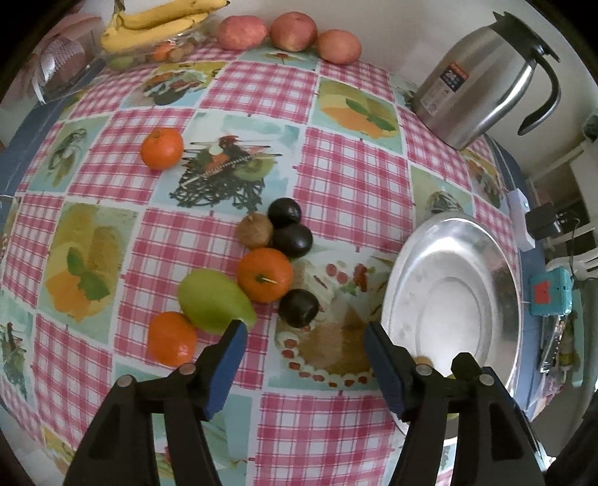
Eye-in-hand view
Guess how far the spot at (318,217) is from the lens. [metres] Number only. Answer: 0.186
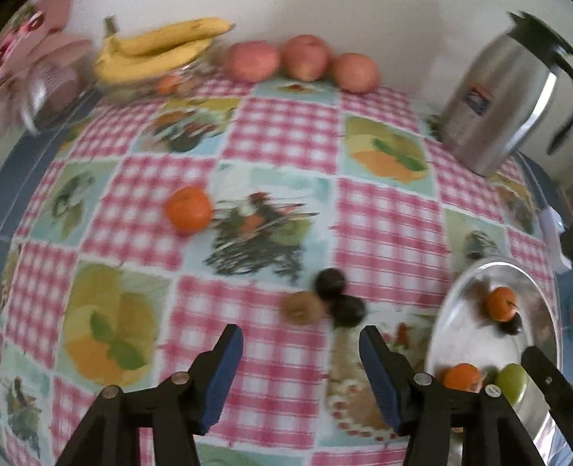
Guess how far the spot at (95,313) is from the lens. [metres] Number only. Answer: 0.165
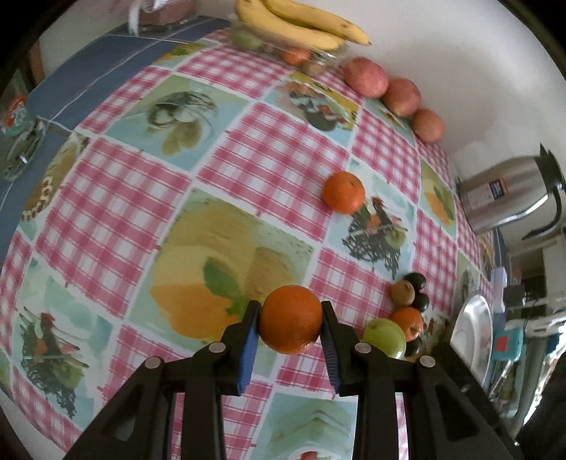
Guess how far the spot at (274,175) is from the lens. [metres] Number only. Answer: 0.191
